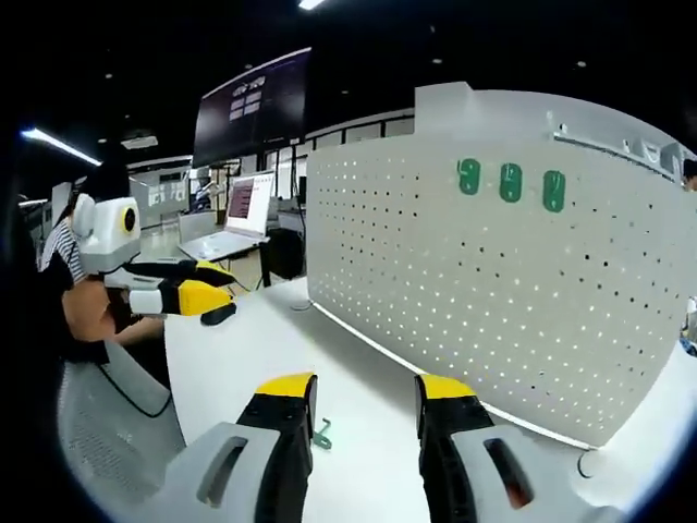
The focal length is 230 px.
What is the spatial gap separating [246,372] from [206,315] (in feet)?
0.676

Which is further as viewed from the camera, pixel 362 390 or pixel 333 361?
pixel 333 361

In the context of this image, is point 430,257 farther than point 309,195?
No

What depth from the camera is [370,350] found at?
417 mm

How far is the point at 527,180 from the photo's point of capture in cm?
18.9

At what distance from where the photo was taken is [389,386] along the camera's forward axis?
0.330m

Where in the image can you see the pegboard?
(501,272)

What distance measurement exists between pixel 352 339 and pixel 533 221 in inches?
14.92

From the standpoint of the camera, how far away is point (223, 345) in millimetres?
380

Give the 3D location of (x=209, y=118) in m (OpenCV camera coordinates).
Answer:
(-0.618, -0.606, 0.634)

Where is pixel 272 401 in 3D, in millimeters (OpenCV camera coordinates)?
(-35, 53, 76)

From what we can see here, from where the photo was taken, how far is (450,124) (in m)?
2.277

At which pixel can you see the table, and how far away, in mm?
(251,349), 386 mm

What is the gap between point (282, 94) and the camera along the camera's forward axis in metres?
0.523

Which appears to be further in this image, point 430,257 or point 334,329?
point 334,329

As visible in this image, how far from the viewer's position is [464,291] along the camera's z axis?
0.905ft

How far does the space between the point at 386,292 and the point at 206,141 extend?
91.5 cm

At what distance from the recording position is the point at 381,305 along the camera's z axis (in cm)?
39.3

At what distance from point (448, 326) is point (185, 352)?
0.479 metres

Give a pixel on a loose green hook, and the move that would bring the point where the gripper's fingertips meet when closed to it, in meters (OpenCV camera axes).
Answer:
[321, 435], offset (-0.059, 0.143, 0.090)
